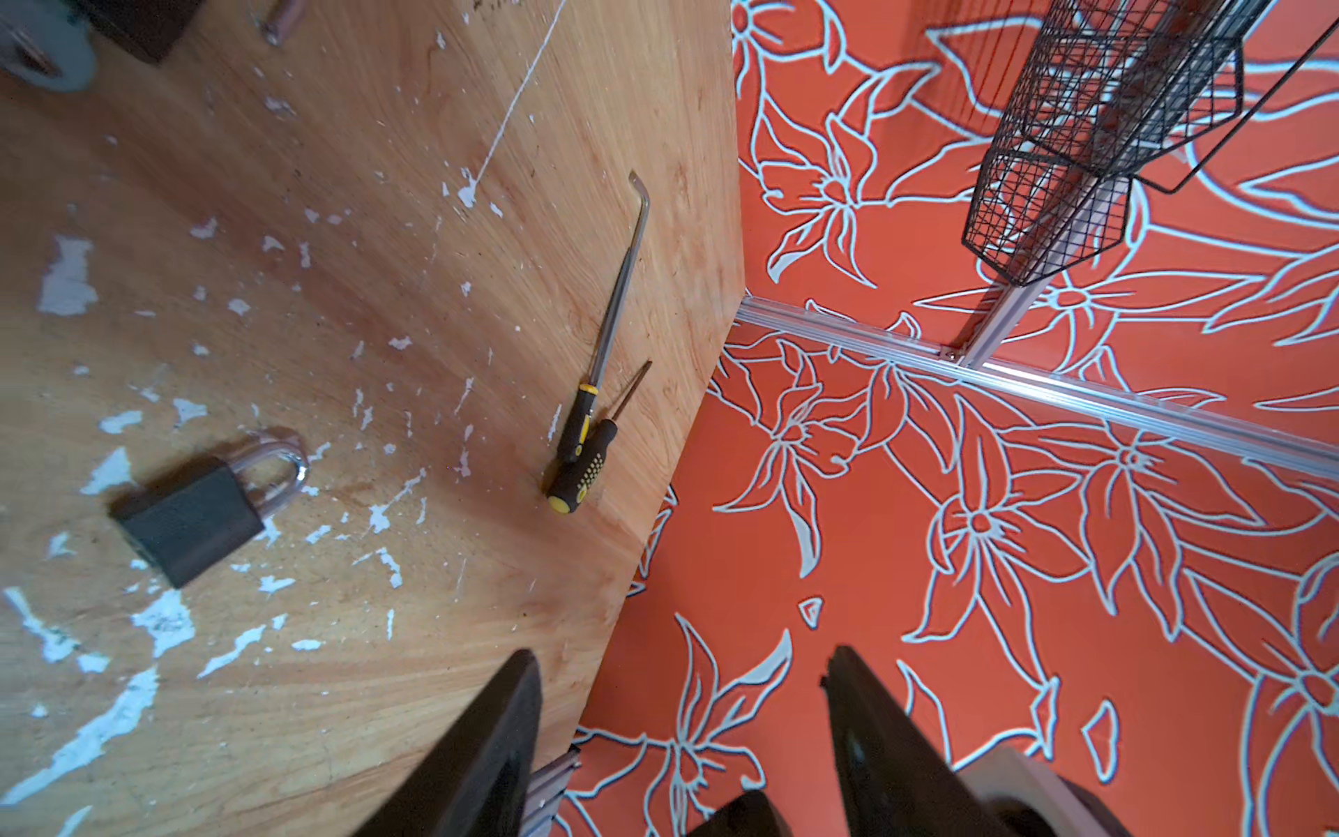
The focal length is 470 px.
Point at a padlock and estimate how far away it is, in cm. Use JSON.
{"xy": [192, 518], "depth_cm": 15.5}
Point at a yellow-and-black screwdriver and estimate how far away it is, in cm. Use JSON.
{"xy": [574, 480], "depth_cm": 37.8}
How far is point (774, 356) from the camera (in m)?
0.873
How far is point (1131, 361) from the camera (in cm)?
66.9
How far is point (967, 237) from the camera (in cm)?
44.2
